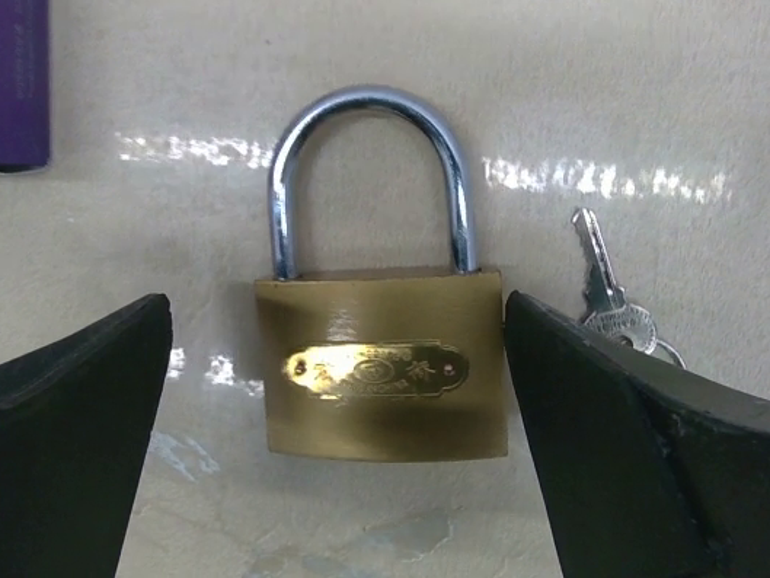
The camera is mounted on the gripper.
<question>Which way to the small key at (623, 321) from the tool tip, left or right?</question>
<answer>Right.</answer>
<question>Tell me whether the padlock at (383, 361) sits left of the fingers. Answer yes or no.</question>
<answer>No.</answer>
